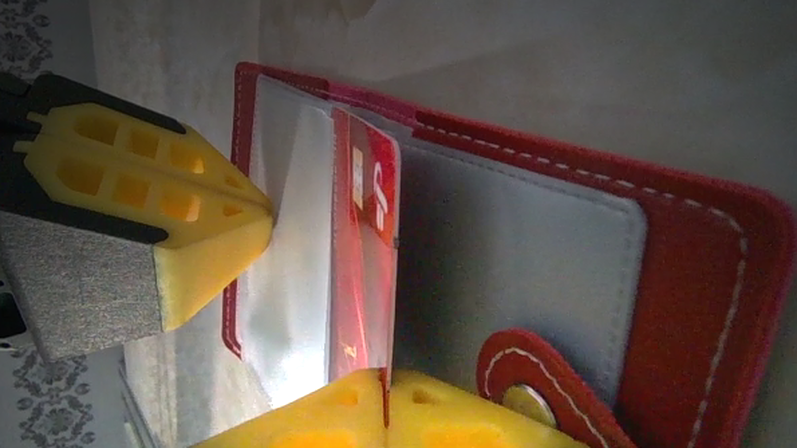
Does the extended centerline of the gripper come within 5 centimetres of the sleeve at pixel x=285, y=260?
yes
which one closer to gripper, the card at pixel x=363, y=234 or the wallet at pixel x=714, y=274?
the card
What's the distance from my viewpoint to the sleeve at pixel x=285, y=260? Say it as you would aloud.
sixteen centimetres
